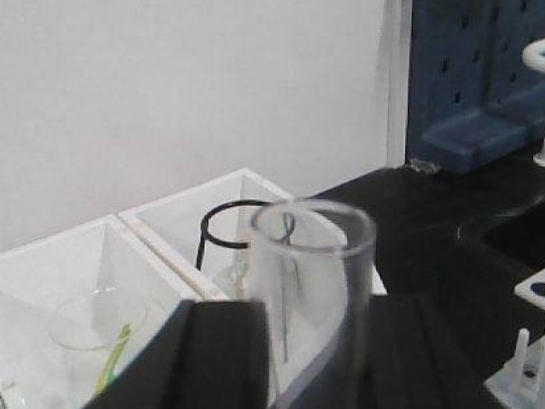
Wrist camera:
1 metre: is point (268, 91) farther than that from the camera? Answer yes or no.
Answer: No
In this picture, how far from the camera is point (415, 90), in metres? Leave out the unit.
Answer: 0.90
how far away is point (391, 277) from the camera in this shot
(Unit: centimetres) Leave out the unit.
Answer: 73
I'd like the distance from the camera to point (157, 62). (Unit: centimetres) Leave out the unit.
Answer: 68
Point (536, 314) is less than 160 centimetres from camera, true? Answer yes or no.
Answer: Yes
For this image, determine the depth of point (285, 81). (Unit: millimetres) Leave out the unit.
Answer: 792
